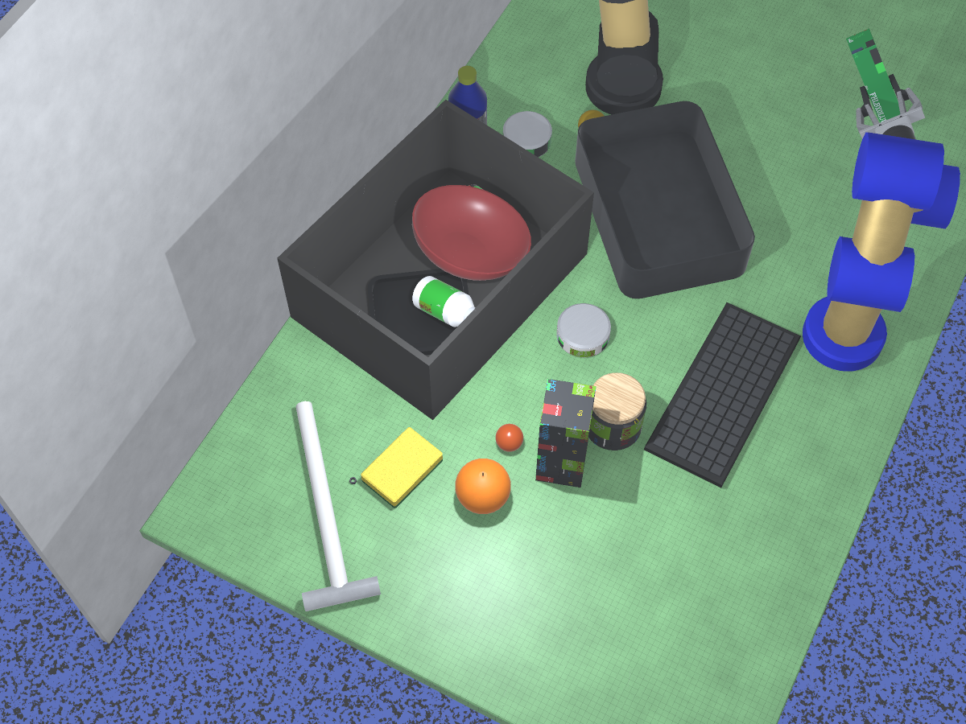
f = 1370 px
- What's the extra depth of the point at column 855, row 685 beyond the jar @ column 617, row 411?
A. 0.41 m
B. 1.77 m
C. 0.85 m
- C
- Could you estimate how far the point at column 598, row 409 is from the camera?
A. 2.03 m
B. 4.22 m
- A
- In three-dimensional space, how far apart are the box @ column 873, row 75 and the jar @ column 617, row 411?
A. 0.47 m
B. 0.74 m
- B
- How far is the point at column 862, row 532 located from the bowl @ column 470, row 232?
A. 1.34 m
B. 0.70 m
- A
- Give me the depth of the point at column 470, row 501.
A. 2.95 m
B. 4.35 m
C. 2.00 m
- C
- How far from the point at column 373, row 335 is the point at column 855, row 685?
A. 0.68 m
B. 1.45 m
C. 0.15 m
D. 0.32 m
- B
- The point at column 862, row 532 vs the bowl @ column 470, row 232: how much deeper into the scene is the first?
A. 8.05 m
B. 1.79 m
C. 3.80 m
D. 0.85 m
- D
